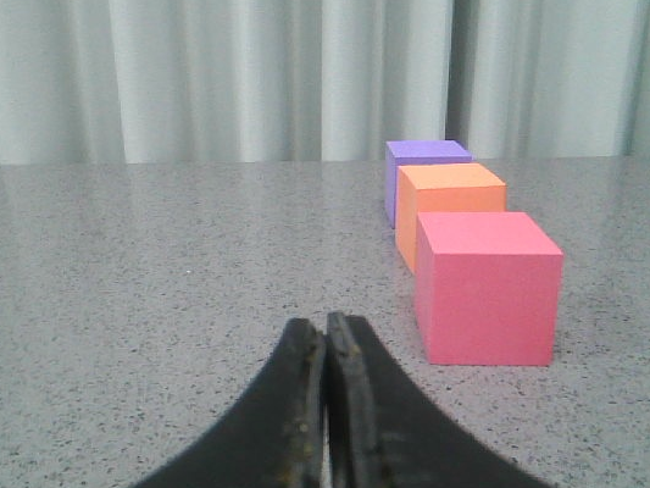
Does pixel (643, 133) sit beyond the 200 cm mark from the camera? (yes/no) No
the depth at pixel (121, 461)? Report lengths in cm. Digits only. 24.1
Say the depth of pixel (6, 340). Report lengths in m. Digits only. 0.327
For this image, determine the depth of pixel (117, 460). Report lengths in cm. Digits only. 24.2
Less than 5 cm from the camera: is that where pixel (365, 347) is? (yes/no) No
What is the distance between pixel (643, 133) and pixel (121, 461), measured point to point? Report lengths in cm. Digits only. 73.0
